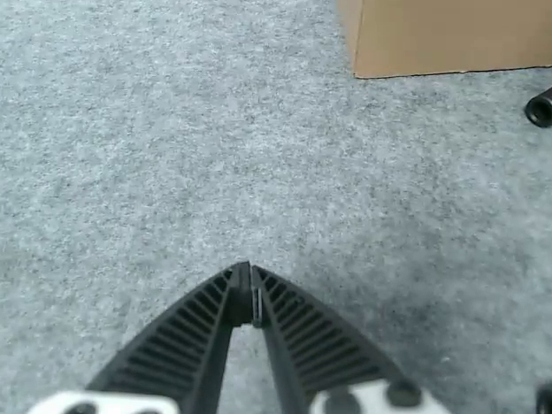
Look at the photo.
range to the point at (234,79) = 10.2 inches
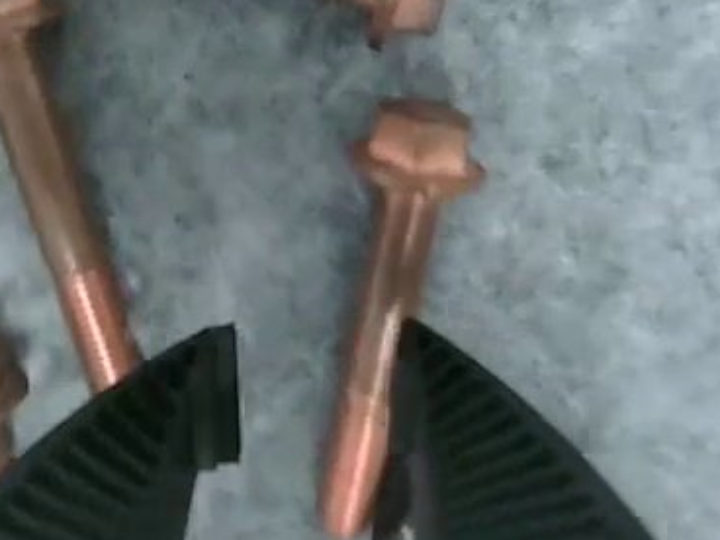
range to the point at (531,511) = 3.3 inches
